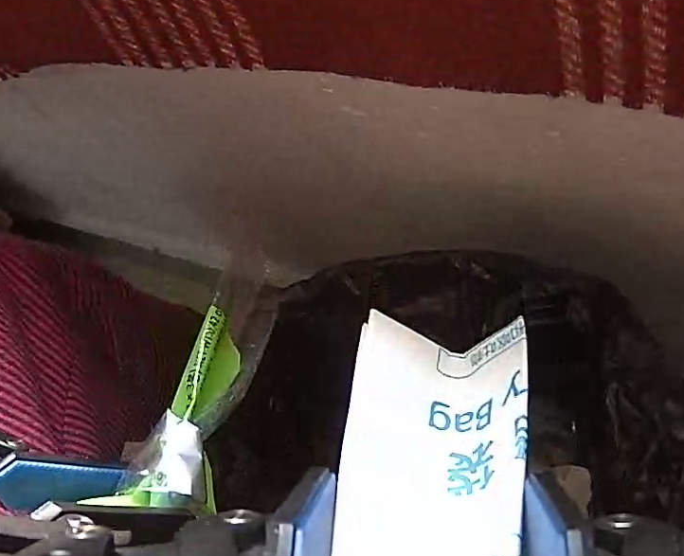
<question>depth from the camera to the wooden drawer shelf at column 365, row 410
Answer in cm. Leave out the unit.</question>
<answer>not in view</answer>
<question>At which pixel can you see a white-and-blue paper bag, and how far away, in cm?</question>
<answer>column 427, row 490, 14.4 cm</answer>
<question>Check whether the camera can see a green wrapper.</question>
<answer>yes</answer>
